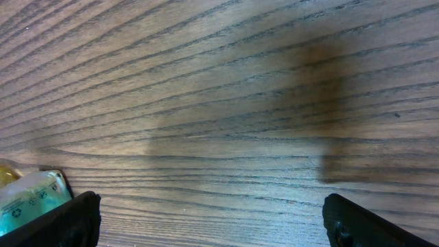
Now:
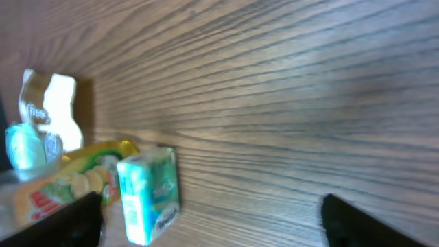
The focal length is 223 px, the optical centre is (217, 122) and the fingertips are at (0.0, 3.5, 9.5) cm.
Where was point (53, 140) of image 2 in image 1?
out of view
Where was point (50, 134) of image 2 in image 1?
out of view
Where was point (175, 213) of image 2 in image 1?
out of view
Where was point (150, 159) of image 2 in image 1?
[12, 197]
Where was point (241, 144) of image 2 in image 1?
[137, 157]
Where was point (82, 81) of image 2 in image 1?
out of view
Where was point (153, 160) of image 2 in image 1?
[16, 197]
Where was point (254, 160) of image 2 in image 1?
[158, 175]
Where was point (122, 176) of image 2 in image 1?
out of view
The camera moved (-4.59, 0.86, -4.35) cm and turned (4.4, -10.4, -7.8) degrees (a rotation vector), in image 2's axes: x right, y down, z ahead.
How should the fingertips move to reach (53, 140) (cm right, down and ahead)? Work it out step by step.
Match in image 1: out of view, so can't triangulate
Depth ≈ 26.6 cm
Right of the camera ≈ -19.8 cm
Down from the camera ≈ 2.2 cm
Offset = (right, down, depth) − fingertips = (-19.8, 2.2, 26.6) − (0.0, 3.5, 9.5) = (-19.8, -1.3, 17.1) cm
Between the fingers? no
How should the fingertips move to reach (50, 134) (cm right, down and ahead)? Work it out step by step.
Match in image 1: out of view, so can't triangulate
Depth ≈ 26.8 cm
Right of the camera ≈ -20.3 cm
Down from the camera ≈ 1.4 cm
Offset = (right, down, depth) − fingertips = (-20.3, 1.4, 26.8) − (0.0, 3.5, 9.5) = (-20.3, -2.1, 17.3) cm
Between the fingers? no
